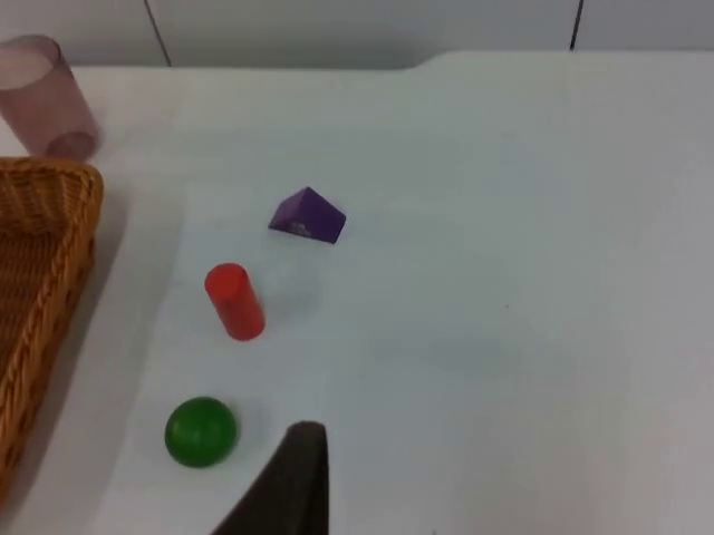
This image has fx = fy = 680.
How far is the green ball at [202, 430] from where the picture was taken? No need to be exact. roughly 42 cm
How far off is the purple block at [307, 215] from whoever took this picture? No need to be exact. roughly 52 cm
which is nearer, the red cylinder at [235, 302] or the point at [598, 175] the red cylinder at [235, 302]
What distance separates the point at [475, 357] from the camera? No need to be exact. roughly 47 cm
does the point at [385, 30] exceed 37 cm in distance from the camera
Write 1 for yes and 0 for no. 1
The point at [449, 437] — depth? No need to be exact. roughly 44 cm
